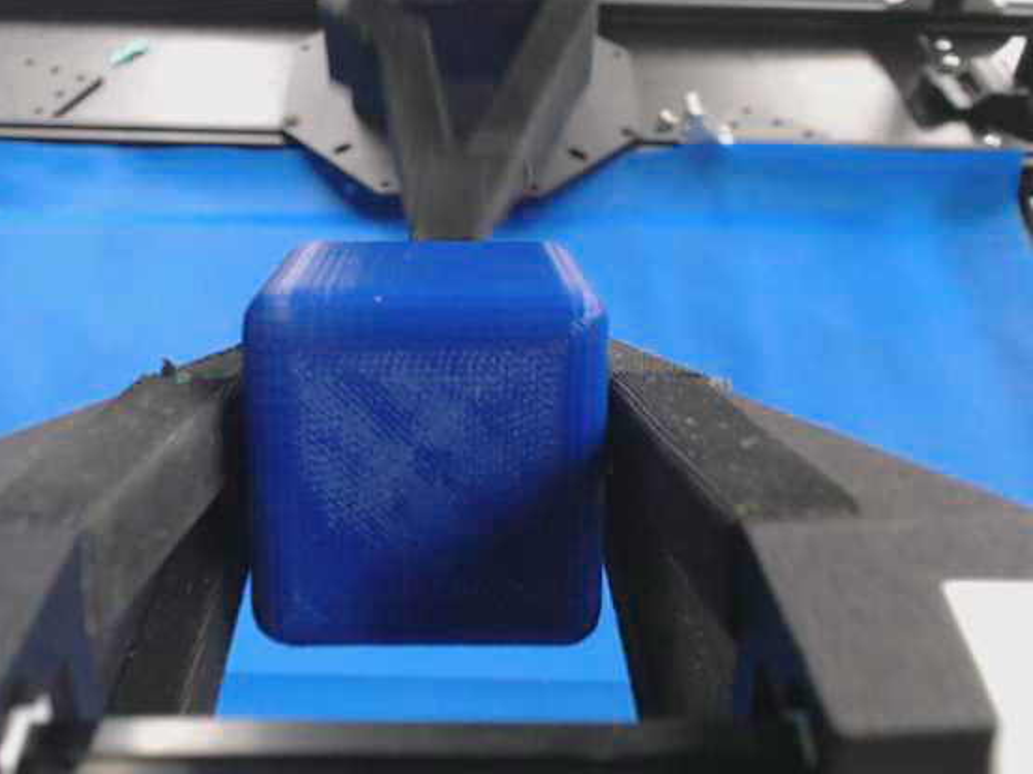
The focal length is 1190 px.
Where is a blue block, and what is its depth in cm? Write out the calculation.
Position in the image: (426, 379)
Endpoints: (250, 443), (600, 443)
Span in the image = 600 − 250 = 350 px
Actual span ≈ 3.3 cm
Depth = focal length × actual span / span in the image = 1190 × 3.3 / 350 = 11.2 cm
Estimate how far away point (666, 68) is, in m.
0.747
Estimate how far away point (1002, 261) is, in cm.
61.6
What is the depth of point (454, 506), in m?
0.111
